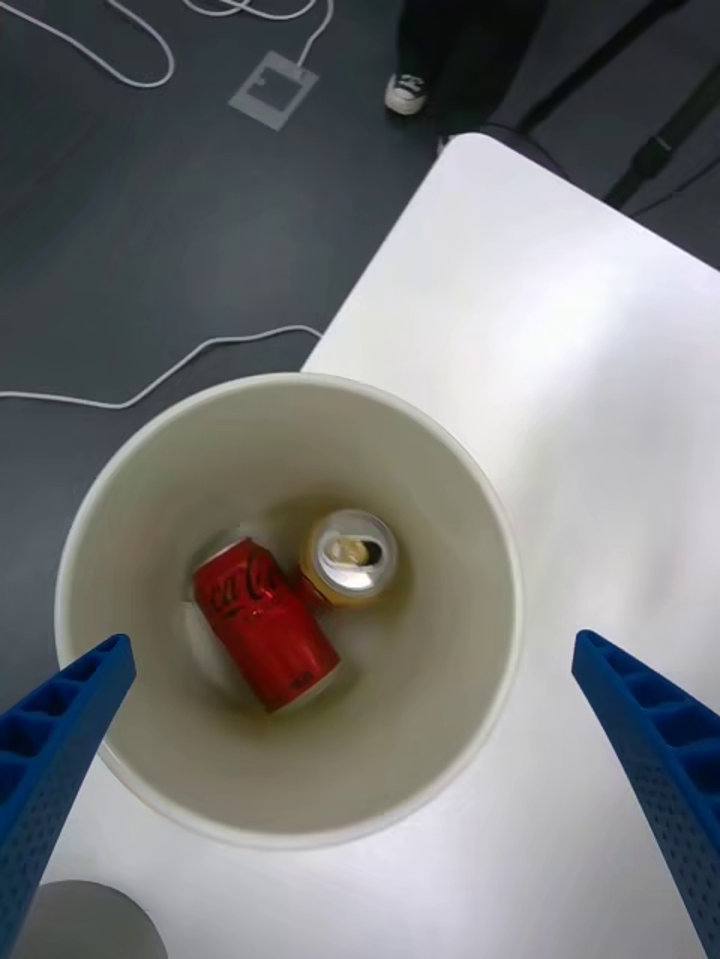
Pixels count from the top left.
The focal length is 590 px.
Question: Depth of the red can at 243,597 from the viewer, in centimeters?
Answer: I'd say 39.9 centimeters.

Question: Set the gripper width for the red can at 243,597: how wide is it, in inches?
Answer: Somewhere near 2.3 inches.

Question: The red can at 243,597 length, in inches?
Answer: Probably 4.5 inches.

